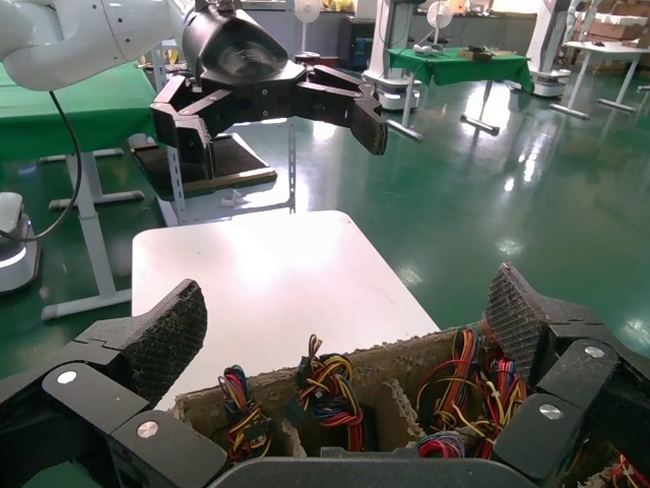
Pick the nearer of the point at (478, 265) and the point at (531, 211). point at (478, 265)
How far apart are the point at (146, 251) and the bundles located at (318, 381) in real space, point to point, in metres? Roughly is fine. 0.7
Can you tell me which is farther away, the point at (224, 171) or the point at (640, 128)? point at (640, 128)
